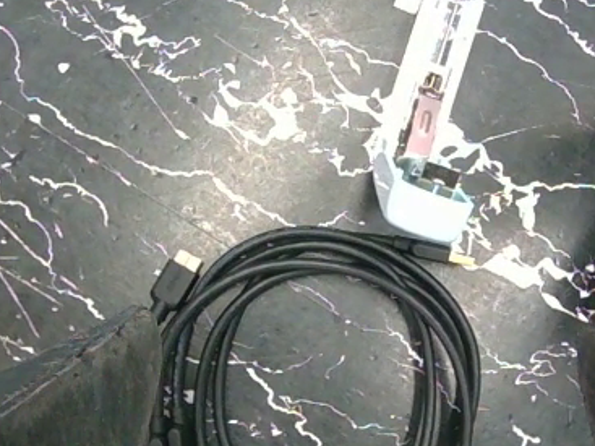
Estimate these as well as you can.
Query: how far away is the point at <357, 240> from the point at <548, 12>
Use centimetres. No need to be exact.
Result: Estimated: 16 cm.
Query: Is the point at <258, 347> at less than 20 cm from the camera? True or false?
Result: false
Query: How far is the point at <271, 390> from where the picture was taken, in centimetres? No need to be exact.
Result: 33 cm, roughly.
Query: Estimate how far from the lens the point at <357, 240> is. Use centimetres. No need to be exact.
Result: About 33 cm.
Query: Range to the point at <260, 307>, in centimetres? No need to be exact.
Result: It's about 33 cm away.
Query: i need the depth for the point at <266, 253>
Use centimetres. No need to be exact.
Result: 33 cm from the camera.
